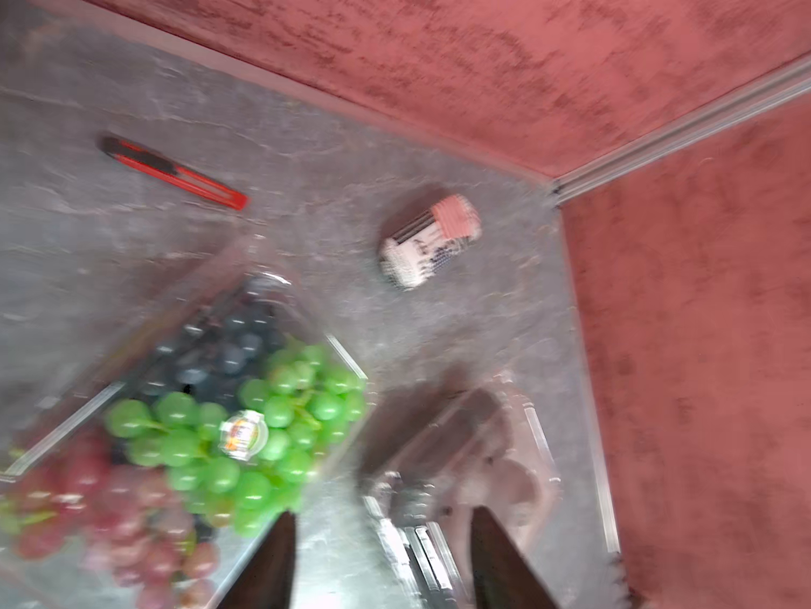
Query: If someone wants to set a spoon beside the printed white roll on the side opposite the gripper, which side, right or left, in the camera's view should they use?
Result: right
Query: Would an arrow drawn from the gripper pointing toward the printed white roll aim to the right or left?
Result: right
